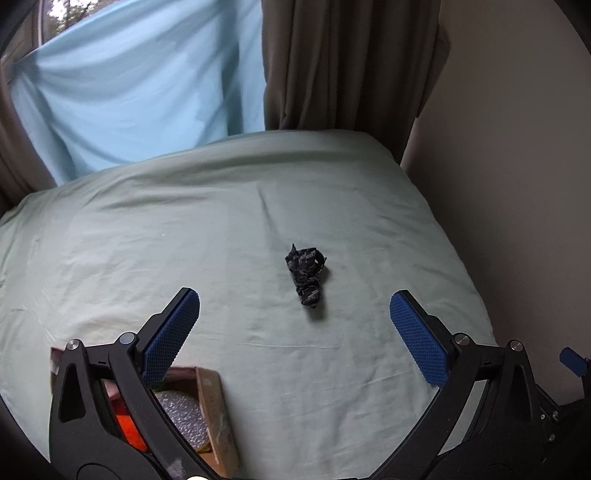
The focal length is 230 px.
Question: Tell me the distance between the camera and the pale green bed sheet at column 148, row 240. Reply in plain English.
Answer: The pale green bed sheet at column 148, row 240 sits about 0.436 m away.

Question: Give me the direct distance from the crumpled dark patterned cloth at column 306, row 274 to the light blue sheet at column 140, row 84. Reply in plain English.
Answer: They're about 0.832 m apart.

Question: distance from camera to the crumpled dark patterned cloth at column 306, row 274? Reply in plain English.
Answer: The depth is 0.373 m.

